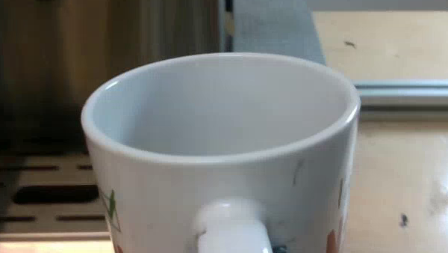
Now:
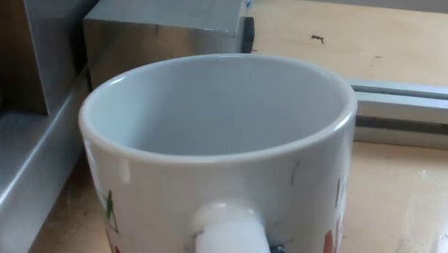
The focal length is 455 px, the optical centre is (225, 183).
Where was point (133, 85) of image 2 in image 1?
moved
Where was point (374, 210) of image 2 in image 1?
[414, 168]
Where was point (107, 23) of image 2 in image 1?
hidden
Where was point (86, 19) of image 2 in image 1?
hidden
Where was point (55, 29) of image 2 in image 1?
hidden
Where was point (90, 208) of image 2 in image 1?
hidden
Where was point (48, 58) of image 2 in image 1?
hidden
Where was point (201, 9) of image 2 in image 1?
[292, 51]
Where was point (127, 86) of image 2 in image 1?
moved
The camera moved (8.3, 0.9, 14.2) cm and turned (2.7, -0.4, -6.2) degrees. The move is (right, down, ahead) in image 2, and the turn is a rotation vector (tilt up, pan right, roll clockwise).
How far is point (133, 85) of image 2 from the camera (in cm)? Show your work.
Match in image 1: it moved, so can't triangulate
Depth by eye ≈ 16.1 cm
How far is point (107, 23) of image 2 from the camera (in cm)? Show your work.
Match in image 1: hidden, so can't triangulate
Depth by eye ≈ 23.0 cm
